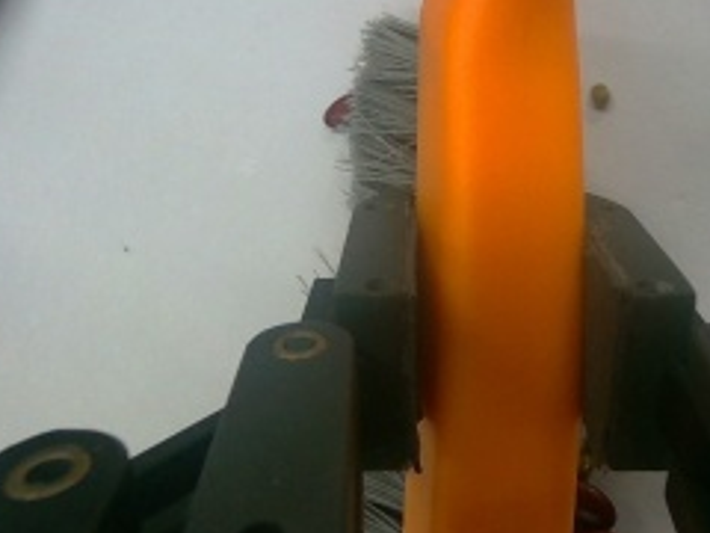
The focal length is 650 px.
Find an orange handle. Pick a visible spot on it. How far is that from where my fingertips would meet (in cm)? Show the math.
Where the fingertips would meet: pixel (490, 289), depth ≈ 11.2 cm
Orange handle: pixel (489, 495), depth ≈ 8.1 cm
Forward = object depth − fingertip depth = 8.1 − 11.2 = -3.1 cm
Right of the fingertips ≈ -0.3 cm
Down from the fingertips ≈ 2.4 cm
Total distance = √(forward² + right² + down²) = √((-3.1)² + (-0.3)² + 2.4²) = 3.9 cm
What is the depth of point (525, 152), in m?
0.08
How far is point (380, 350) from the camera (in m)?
0.07
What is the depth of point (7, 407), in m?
0.18
